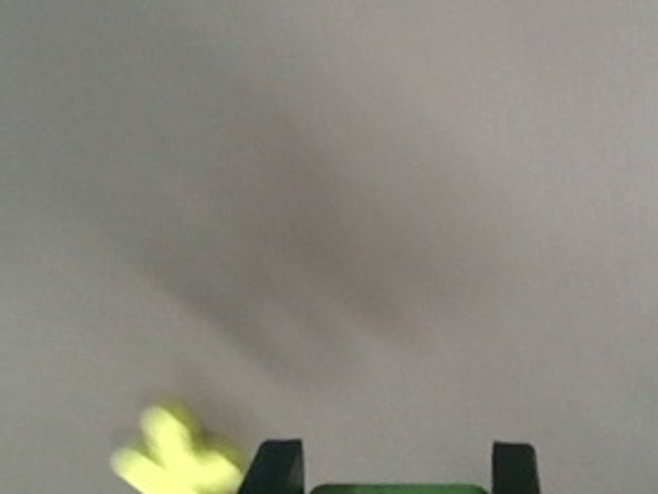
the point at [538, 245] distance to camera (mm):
212
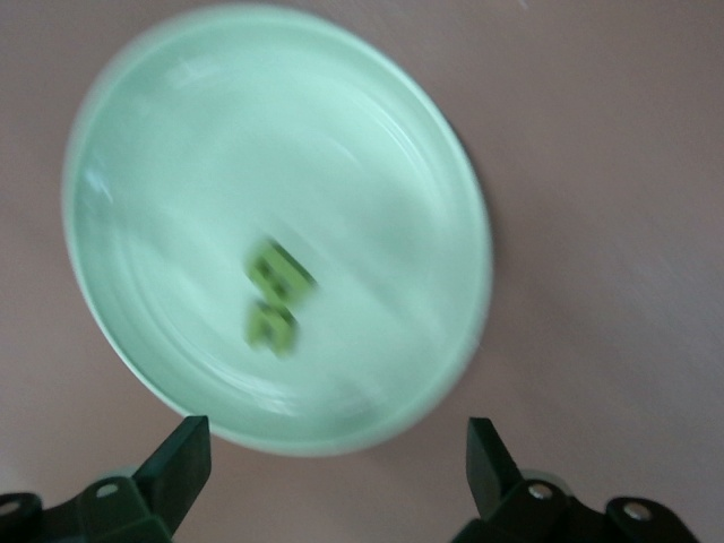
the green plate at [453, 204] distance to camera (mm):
178
